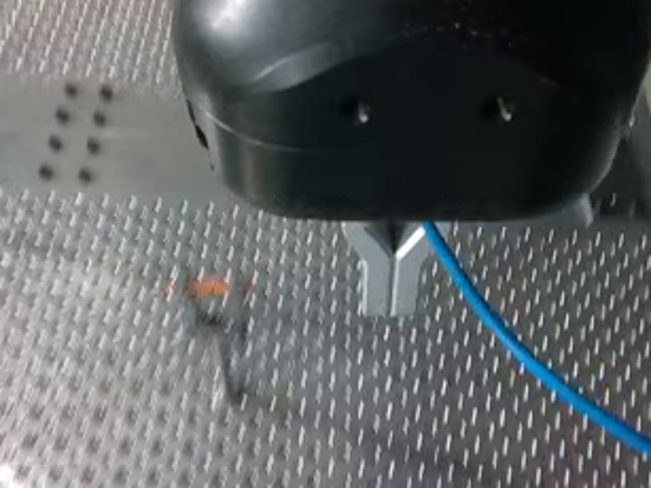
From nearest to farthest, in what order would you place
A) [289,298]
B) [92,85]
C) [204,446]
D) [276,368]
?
[204,446]
[276,368]
[289,298]
[92,85]

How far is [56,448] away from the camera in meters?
0.413

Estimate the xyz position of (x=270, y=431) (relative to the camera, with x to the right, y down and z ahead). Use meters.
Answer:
(-0.037, 0.125, 0.429)

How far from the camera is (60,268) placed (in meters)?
0.478

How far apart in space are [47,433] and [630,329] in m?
0.423

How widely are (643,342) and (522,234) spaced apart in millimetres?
123

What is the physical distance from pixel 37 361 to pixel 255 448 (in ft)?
0.523

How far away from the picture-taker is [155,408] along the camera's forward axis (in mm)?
432

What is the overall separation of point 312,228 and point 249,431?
169 millimetres

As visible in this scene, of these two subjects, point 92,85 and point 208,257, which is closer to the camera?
point 208,257

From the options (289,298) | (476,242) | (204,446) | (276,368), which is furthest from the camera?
(476,242)

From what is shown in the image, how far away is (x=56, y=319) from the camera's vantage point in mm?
458

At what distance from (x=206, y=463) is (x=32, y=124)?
32.0 centimetres

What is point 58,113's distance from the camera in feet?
1.813

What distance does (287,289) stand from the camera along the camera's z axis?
1.592ft

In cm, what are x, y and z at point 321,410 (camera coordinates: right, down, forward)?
(-0.3, 11.4, 43.9)

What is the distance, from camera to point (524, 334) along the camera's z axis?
0.483 meters

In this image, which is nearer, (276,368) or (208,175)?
(276,368)

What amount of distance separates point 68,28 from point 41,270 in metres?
0.255

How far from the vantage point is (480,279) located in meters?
0.505

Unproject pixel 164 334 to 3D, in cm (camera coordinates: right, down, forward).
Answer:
(-11.4, 6.4, 45.9)

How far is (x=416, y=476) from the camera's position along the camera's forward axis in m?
0.422
